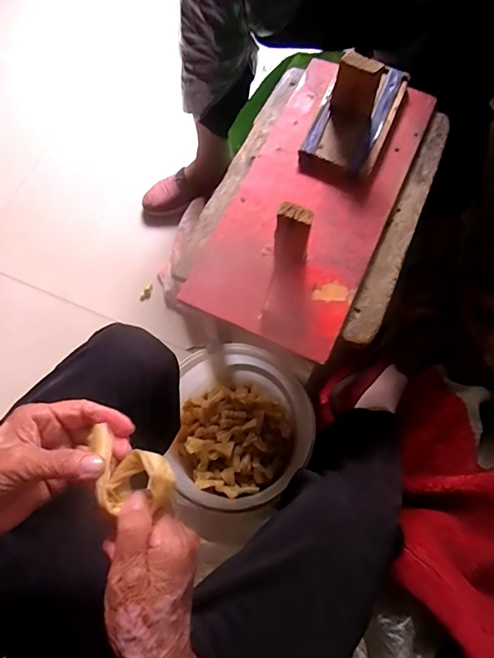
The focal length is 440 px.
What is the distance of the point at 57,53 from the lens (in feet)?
4.80

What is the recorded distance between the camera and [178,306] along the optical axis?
3.013 ft

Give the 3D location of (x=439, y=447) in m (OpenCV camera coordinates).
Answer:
(0.295, 0.182, 0.676)

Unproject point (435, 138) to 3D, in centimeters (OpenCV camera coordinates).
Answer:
(23.1, -23.4, 54.1)

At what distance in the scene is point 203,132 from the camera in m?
0.88

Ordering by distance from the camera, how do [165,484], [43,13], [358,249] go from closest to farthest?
[165,484]
[358,249]
[43,13]

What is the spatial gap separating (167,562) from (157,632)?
38 millimetres

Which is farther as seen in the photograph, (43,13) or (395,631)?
(43,13)

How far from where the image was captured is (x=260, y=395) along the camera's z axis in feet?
2.63

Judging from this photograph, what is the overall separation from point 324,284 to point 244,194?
14.3cm

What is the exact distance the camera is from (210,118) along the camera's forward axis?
84.1 centimetres

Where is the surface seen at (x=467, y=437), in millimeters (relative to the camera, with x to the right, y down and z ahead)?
(343, 169, 687)

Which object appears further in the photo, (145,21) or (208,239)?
(145,21)

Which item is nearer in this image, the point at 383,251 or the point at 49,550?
the point at 49,550

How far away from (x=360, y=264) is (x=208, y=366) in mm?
354

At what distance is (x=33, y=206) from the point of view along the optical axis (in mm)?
1038

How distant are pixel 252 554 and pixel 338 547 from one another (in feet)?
0.27

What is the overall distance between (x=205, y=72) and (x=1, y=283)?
0.63m

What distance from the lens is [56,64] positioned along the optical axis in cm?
147.7

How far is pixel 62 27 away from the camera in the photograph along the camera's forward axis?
1.44m

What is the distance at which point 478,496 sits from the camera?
0.60 m

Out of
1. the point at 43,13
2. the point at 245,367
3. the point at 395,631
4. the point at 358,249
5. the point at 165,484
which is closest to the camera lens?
the point at 165,484

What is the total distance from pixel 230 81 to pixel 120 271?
0.46 m
